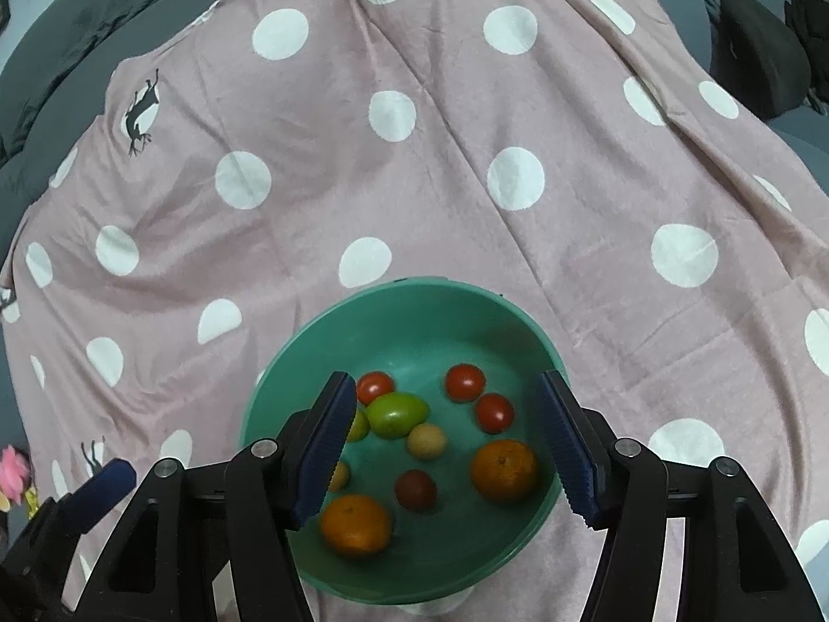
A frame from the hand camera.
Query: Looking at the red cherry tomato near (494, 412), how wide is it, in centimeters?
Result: 2.6
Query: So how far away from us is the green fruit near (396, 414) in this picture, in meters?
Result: 0.237
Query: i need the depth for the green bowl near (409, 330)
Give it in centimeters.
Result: 27.3
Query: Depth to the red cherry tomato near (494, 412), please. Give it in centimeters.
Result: 22.8
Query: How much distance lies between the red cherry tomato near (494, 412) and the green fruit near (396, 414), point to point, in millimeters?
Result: 67
